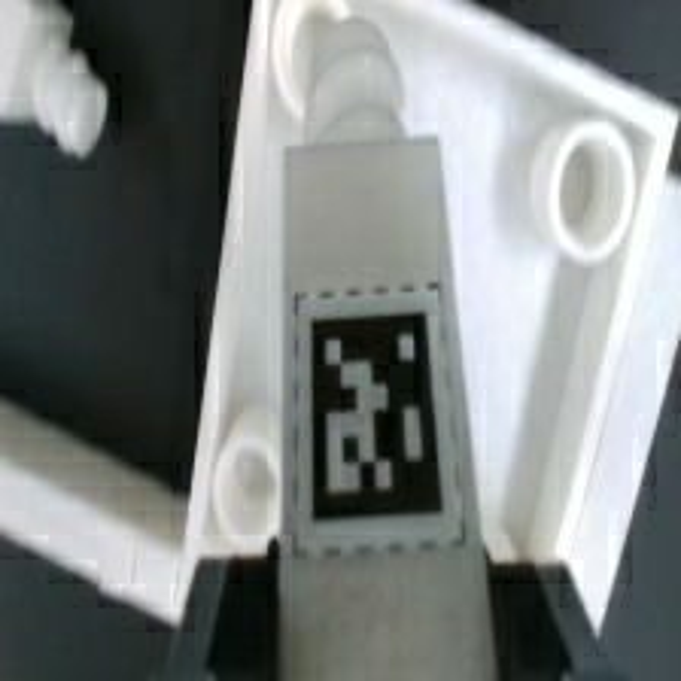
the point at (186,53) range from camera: 220 millimetres
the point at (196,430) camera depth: 245 millimetres
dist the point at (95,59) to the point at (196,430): 109 millimetres
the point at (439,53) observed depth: 213 millimetres
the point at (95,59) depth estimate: 222 millimetres
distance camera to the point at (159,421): 245 millimetres
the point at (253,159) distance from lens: 210 millimetres
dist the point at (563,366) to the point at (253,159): 155 millimetres
